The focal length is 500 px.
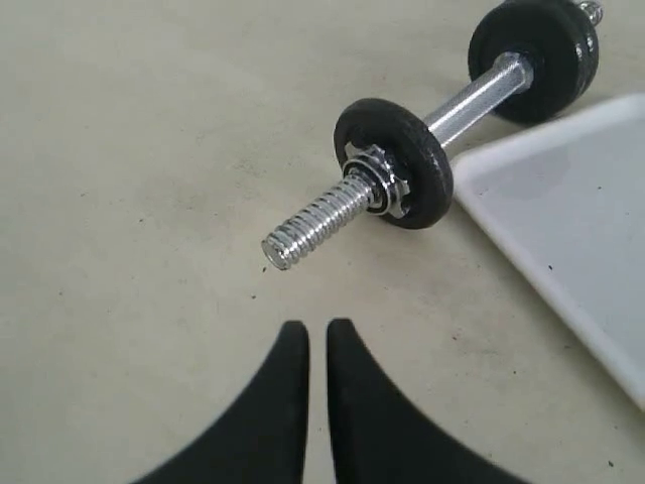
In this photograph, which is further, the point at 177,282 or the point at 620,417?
the point at 177,282

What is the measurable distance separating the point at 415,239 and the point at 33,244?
278mm

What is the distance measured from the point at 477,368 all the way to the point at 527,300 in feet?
0.181

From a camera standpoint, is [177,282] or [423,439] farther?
[177,282]

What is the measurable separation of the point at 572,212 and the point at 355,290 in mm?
156

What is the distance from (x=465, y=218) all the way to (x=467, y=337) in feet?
0.305

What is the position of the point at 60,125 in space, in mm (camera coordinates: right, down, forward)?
(-248, -91, 478)

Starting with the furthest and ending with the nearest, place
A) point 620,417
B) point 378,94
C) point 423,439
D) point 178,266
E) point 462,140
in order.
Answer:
point 378,94 → point 462,140 → point 178,266 → point 620,417 → point 423,439

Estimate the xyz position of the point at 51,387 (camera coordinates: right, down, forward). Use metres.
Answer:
(-0.153, 0.095, 0.286)

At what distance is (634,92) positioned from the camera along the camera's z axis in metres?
0.414

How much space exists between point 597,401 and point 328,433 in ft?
0.439

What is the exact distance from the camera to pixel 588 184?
349 millimetres

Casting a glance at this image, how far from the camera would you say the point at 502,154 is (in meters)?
0.374

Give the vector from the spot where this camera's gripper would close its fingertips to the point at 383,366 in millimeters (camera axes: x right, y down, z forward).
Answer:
(35, 48, 152)

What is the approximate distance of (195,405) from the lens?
0.269 m

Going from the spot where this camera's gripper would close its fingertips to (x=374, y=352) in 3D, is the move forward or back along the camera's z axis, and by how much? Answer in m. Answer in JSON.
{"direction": "forward", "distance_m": 0.158}

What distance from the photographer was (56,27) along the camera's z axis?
2.112ft

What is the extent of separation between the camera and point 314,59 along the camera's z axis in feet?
1.687

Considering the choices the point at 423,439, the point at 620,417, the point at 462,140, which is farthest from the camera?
the point at 462,140

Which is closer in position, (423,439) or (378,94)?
(423,439)

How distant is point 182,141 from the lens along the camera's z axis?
17.25 inches

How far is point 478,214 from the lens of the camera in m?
0.333

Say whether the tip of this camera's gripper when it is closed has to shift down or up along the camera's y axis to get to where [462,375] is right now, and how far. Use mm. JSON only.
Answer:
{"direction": "down", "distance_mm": 50}

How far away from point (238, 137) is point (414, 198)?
0.193 metres

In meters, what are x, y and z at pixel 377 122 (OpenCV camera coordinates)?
(0.034, -0.058, 0.295)

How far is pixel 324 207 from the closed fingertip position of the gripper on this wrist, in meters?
0.167

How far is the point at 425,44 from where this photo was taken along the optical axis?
0.510m
